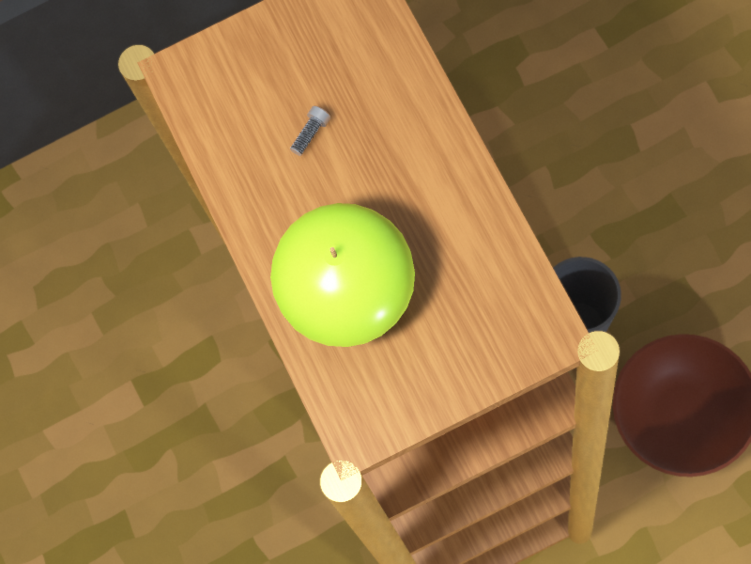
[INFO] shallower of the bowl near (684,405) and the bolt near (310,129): The bolt.
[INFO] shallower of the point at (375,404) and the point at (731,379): The point at (375,404).
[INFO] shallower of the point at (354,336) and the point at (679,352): The point at (354,336).
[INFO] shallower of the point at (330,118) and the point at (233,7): The point at (330,118).
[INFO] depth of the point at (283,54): 964 millimeters.
